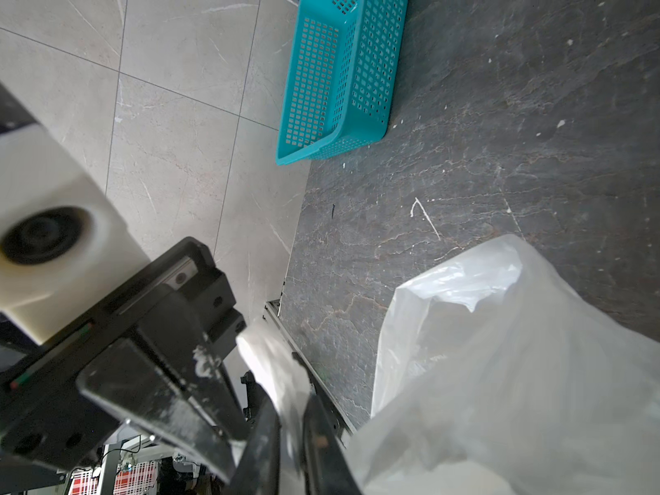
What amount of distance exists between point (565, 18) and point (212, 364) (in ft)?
1.294

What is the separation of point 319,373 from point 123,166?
1.900ft

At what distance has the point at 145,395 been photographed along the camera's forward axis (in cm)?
9.3

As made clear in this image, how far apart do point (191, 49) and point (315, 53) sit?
0.271 m

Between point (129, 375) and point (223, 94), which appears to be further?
point (223, 94)

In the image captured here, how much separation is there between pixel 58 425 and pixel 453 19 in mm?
517

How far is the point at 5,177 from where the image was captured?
5.1cm

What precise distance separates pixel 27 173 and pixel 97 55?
2.189 ft

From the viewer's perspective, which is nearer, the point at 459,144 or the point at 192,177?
the point at 459,144

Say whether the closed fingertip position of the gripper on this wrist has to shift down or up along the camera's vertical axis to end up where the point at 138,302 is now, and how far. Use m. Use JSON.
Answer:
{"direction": "up", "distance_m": 0.029}

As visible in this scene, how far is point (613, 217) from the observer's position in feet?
0.795

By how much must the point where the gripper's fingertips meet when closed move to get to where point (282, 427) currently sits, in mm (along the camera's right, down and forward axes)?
(-2, -3, -17)

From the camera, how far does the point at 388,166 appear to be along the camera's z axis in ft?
1.483

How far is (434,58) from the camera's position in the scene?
402mm

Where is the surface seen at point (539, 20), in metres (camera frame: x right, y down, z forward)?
(0.202, -0.207, 0.301)

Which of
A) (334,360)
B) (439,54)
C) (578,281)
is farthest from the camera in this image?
(334,360)

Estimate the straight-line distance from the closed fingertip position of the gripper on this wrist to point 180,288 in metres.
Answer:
0.084

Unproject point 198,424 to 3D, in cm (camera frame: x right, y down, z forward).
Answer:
(-5.0, 6.2, 9.8)

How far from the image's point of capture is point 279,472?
6.9 cm

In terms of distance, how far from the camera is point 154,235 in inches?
24.09

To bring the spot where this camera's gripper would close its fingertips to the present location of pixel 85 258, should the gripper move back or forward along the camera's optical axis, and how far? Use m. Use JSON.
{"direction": "back", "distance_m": 0.021}

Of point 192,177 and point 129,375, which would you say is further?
point 192,177

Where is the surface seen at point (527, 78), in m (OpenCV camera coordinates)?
(0.192, -0.156, 0.303)

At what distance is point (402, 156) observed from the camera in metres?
0.430

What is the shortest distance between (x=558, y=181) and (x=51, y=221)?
1.129 ft

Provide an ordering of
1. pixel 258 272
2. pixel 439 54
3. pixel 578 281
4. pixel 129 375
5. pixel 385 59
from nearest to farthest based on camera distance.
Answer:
pixel 129 375
pixel 578 281
pixel 439 54
pixel 385 59
pixel 258 272

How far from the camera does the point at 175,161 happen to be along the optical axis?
1.977ft
